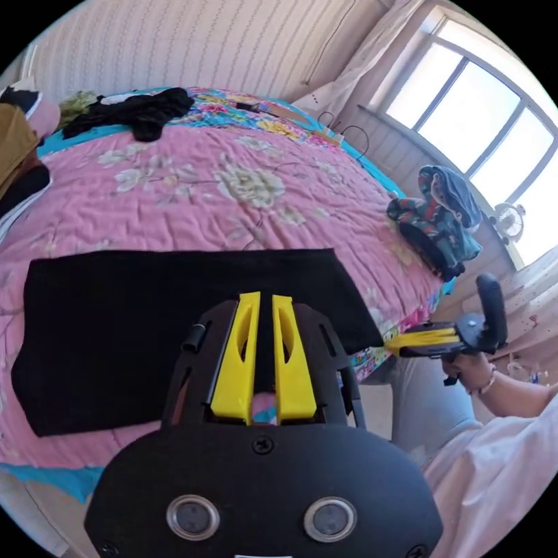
> In this picture, how far from the camera is the spot at pixel (126, 432), in centimetres? Tell me briefly.
14.7 cm, roughly.
> In this picture, how far from the camera is the spot at pixel (151, 180), in centimetres? Tell me briefly.
37.6 cm, roughly.
> In this picture, how far from the camera is the spot at pixel (117, 198), in centimetres? Tell me briefly.
31.2 cm, roughly.
> In this picture, how far from the camera is the spot at pixel (239, 122), in centimetres? Tell me briefly.
77.1 cm, roughly.
> In this picture, how far from the camera is the spot at pixel (123, 162), in centimetres? Tell me briefly.
37.3 cm, roughly.
